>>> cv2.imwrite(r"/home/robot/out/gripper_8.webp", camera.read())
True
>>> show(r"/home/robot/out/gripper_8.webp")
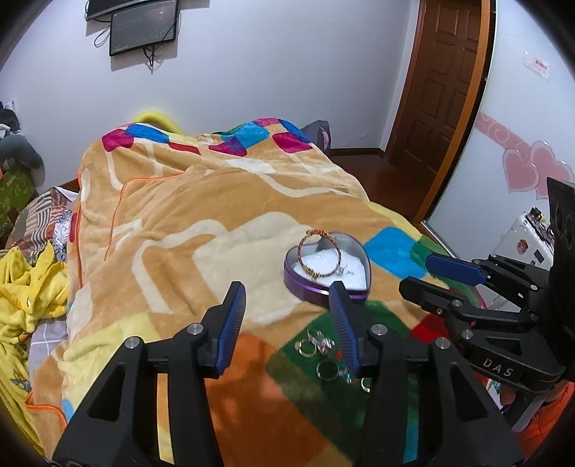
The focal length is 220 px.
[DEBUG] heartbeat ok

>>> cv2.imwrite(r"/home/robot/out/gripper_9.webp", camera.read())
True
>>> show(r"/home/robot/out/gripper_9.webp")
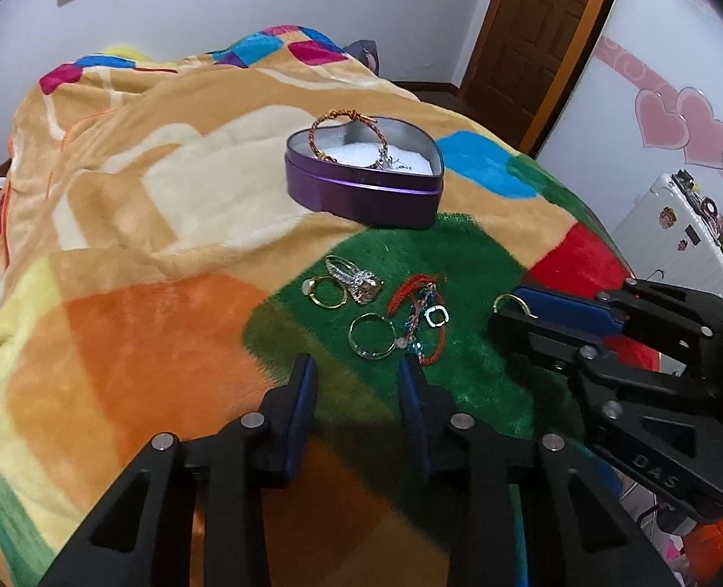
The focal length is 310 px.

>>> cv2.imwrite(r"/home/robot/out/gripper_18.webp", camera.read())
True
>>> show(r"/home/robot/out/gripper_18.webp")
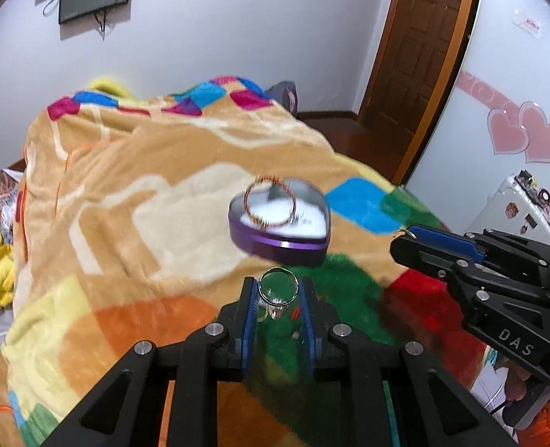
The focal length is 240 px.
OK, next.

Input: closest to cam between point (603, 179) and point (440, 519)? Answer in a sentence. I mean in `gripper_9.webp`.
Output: Point (440, 519) is closer to the camera.
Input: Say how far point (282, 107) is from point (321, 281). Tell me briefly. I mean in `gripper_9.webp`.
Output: roughly 7.7 in
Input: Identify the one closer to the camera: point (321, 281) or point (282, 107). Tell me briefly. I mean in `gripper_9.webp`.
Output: Should be point (321, 281).
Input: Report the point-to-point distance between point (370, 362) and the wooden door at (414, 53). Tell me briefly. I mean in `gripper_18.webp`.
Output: Roughly 82.9 in.
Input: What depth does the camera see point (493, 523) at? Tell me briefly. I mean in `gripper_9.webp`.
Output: 1.7 in or so.
